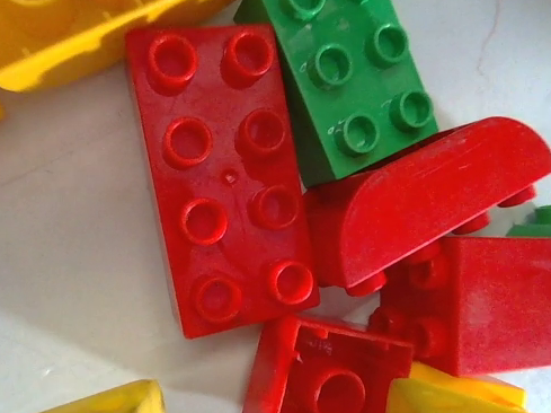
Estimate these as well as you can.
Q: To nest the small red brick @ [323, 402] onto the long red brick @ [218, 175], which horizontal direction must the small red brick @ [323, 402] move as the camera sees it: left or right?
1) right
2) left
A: 2) left
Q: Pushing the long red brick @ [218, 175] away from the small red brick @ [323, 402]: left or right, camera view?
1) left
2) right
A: 1) left
